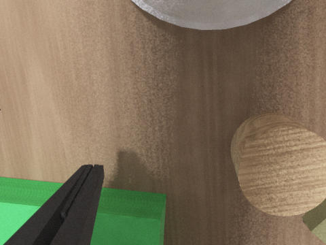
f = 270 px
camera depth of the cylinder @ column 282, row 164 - 138 millimetres.
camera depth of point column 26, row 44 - 180 millimetres.
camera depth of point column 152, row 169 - 190 millimetres.
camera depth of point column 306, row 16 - 153 millimetres.
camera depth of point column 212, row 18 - 135 millimetres.
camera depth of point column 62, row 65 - 180 millimetres.
